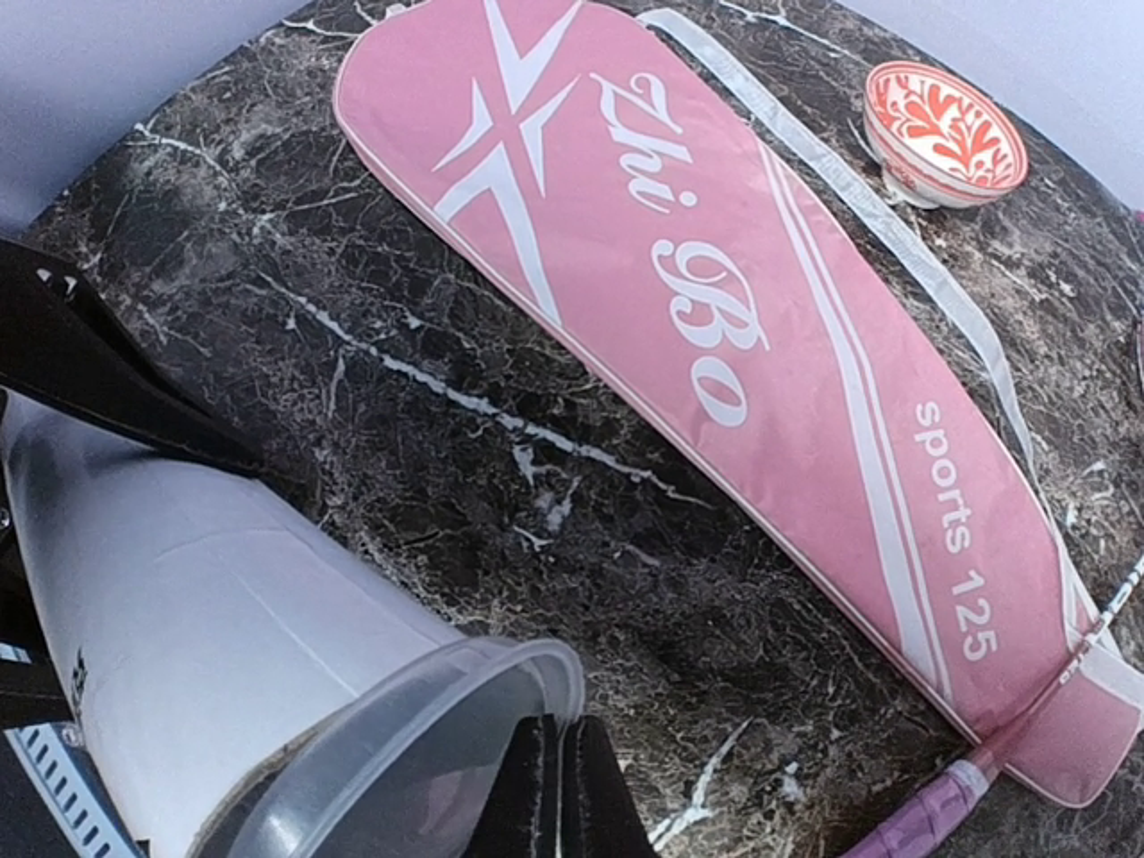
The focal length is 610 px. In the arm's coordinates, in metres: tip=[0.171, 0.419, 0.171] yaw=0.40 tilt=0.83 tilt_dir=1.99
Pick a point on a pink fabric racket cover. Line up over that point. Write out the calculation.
Pink fabric racket cover: at (538, 129)
Where the gripper would land: (569, 696)
Gap right in the picture ≈ -0.015 m
Gap up in the picture ≈ 0.318 m
Picture right, in the arm's axes = (cos(yaw), sin(yaw)) = (cos(0.40), sin(0.40)) = (0.921, 0.389)
Picture up, in the arm's axes = (-sin(yaw), cos(yaw)) = (-0.389, 0.921)
Move = gap right × picture right + gap up × picture up = -0.015 × (0.921, 0.389) + 0.318 × (-0.389, 0.921) = (-0.138, 0.287) m
New position = tip + move = (0.171, 0.419) + (-0.138, 0.287) = (0.033, 0.706) m
Distance to move = √((-0.138)² + 0.287²) = 0.318 m
Lined up to begin with (within 0.02 m)? 0.318 ≥ 0.02, so no
